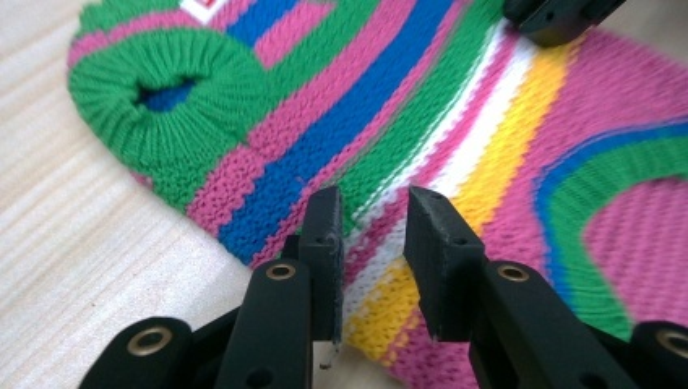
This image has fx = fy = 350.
Query: Depth of the spot at pixel (148, 132) from the viewer?
Result: ~0.119 meters
Query: How far off is the spot at pixel (171, 247) from whoever took this picture?
Result: ~0.118 meters
Query: In the actual world, the spot at pixel (481, 268) is how far from the spot at pixel (211, 188)?
Result: ~0.086 meters
Query: Which of the spot at pixel (161, 117) or the spot at pixel (270, 303) is the shorter distance from the camera?
Result: the spot at pixel (270, 303)
Query: Work out how far the spot at pixel (425, 133) is from the camera's viewpoint.
Result: ~0.128 meters
Query: So how far away from us is the spot at pixel (211, 188) in this picture?
Result: ~0.116 meters
